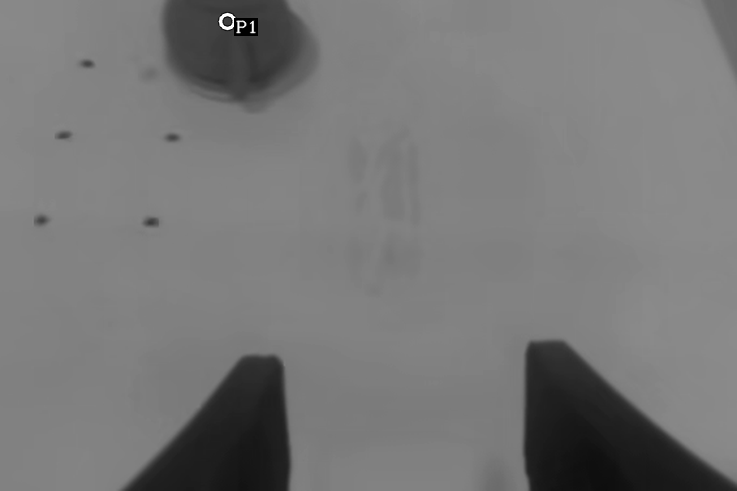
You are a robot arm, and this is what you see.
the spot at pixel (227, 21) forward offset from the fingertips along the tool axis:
0.43 m.
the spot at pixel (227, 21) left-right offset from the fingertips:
Left by 0.08 m.
